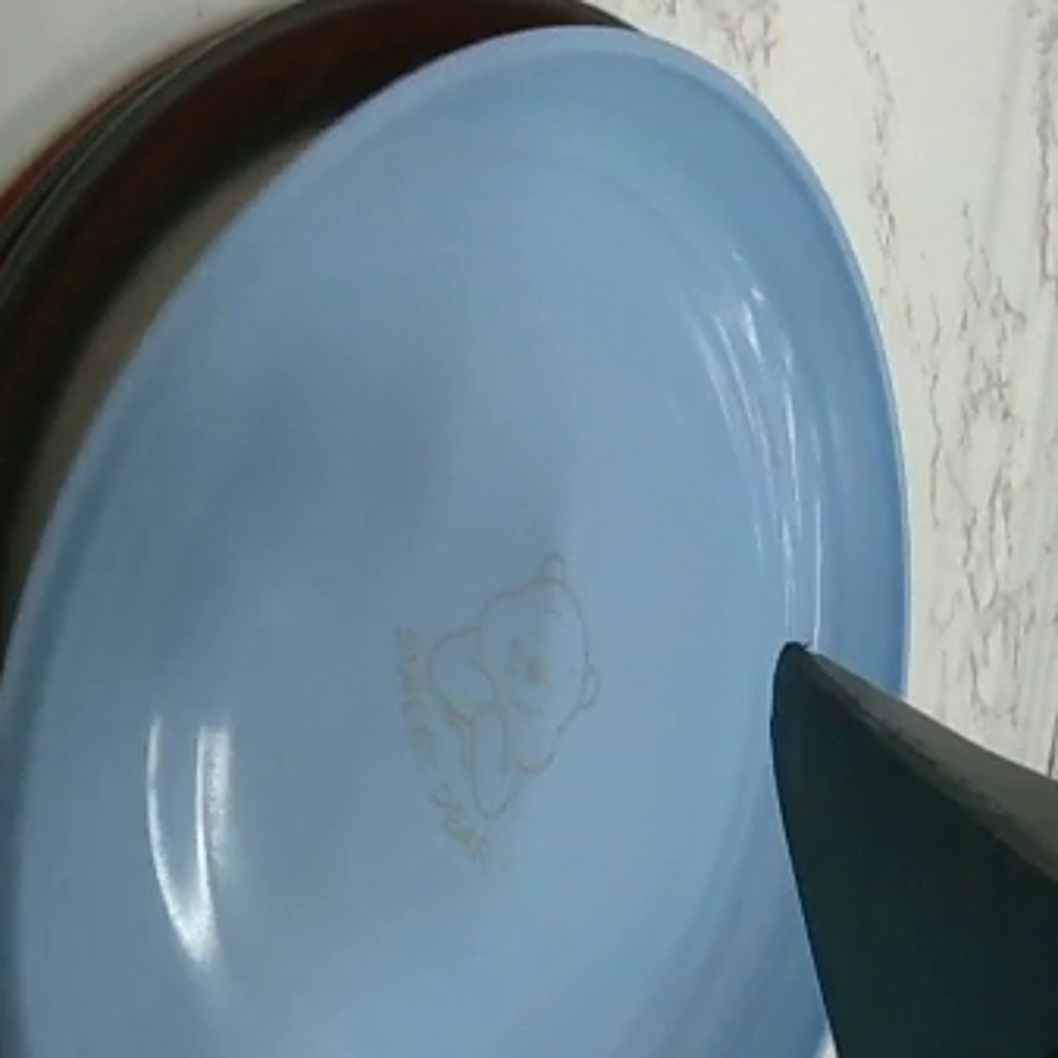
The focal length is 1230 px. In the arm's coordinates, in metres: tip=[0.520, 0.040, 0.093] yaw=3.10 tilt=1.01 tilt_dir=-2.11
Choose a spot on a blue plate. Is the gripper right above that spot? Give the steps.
Blue plate: at (402, 962)
Going straight down, the gripper lands at: (137, 624)
Offset right in the image ~ 0.024 m
Offset up in the image ~ -0.052 m
Image right, in the arm's axes = (cos(yaw), sin(yaw)) = (cos(3.10), sin(3.10)) = (-0.999, 0.042)
Image up, in the arm's axes = (-sin(yaw), cos(yaw)) = (-0.042, -0.999)
Move = offset right * image right + offset up * image up = 0.024 * (-0.999, 0.042) + (-0.052) * (-0.042, -0.999) = (-0.022, 0.053) m
New position = tip + move = (0.520, 0.040) + (-0.022, 0.053) = (0.498, 0.093) m
Distance to move = sqrt((-0.022)**2 + 0.053**2) = 0.057 m
Lined up (within 0.02 m)? 0.057 >= 0.02, so no
